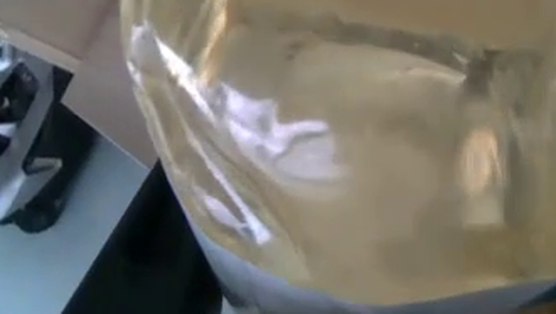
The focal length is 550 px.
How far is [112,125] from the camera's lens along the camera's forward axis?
65.3cm

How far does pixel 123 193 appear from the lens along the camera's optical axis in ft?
5.892

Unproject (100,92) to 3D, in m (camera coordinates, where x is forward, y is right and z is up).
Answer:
(0.699, -0.218, 0.081)

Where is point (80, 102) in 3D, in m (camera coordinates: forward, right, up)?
(0.719, -0.249, 0.071)

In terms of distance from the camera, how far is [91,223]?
186.1cm

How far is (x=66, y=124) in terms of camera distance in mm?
1840

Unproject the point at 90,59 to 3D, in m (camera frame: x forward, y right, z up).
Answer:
(0.744, -0.246, 0.129)

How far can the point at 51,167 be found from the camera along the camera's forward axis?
1861 mm

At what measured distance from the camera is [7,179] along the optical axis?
181.4cm

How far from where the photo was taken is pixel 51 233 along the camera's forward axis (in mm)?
1985

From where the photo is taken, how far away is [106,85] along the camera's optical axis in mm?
696

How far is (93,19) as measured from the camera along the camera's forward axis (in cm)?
77.0
